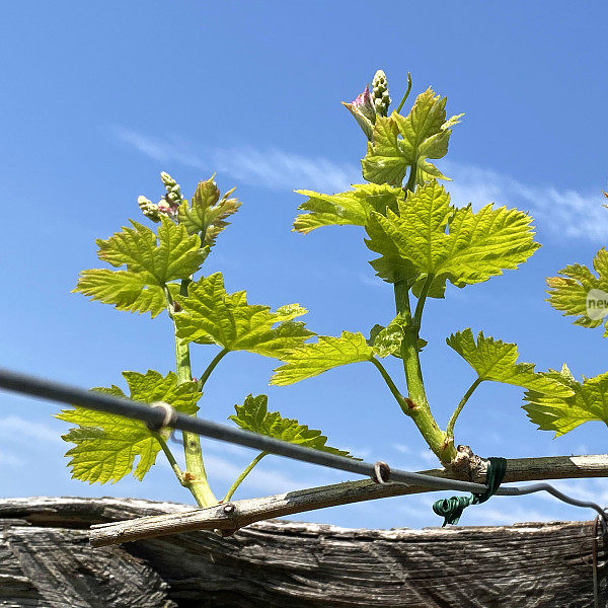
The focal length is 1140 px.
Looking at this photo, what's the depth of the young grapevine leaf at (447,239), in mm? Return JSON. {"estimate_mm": 397}
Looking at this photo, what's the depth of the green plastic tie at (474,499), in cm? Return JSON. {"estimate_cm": 41}
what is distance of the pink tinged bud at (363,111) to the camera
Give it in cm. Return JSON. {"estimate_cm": 44}
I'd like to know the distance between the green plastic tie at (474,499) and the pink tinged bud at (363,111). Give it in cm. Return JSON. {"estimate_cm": 15}
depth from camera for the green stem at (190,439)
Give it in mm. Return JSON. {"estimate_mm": 446}
